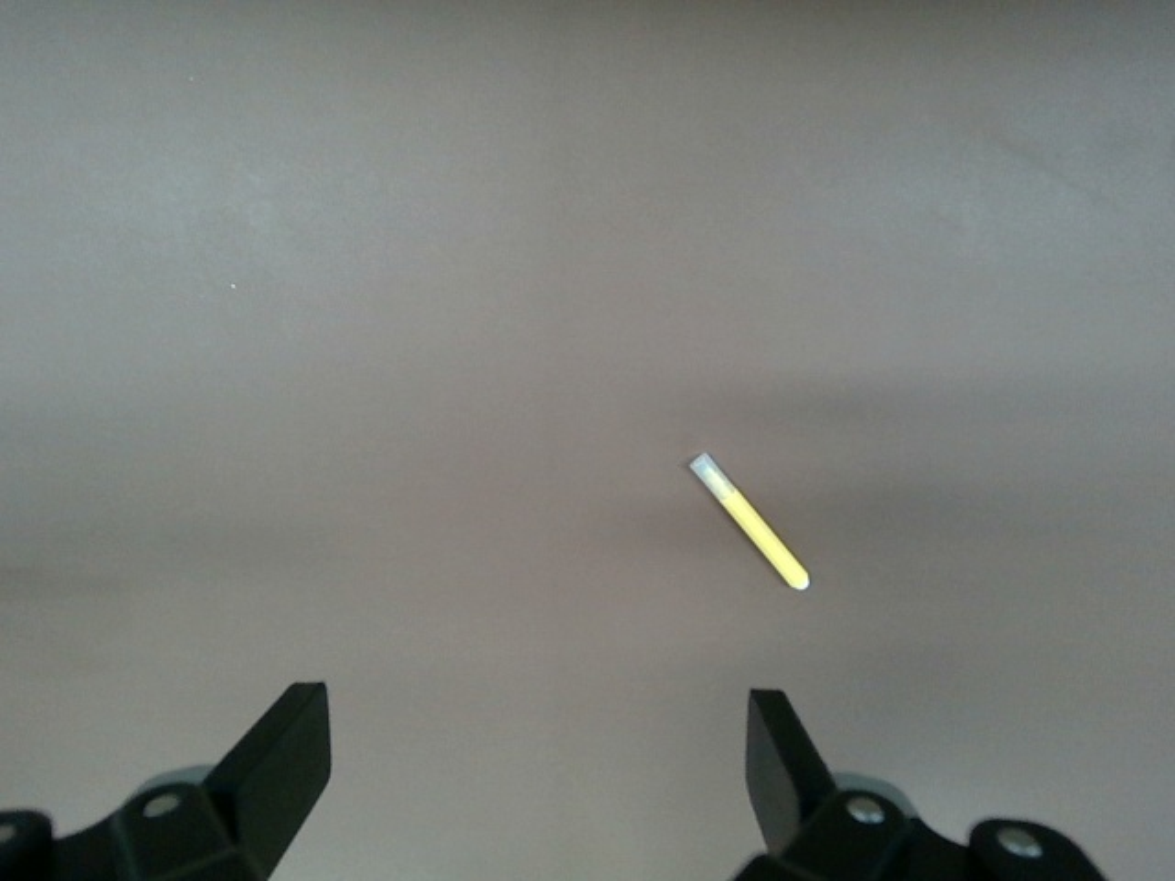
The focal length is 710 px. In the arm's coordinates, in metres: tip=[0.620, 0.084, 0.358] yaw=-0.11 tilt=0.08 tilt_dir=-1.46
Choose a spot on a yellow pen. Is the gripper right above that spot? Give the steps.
Yellow pen: at (748, 522)
Spot straight below the gripper: (563, 428)
Offset right in the picture ≈ 0.138 m
Offset up in the picture ≈ -0.072 m
Picture right, in the arm's axes = (cos(yaw), sin(yaw)) = (cos(-0.11), sin(-0.11)) = (0.994, -0.110)
Picture up, in the arm's axes = (-sin(yaw), cos(yaw)) = (0.110, 0.994)
Move = offset right * picture right + offset up * picture up = 0.138 * (0.994, -0.110) + (-0.072) * (0.110, 0.994) = (0.129, -0.087) m
Target = tip + move = (0.620, 0.084) + (0.129, -0.087) = (0.749, -0.003) m
Length of the move = sqrt(0.129^2 + (-0.087)^2) = 0.156 m
Lined up (within 0.02 m)? 0.156 >= 0.02, so no
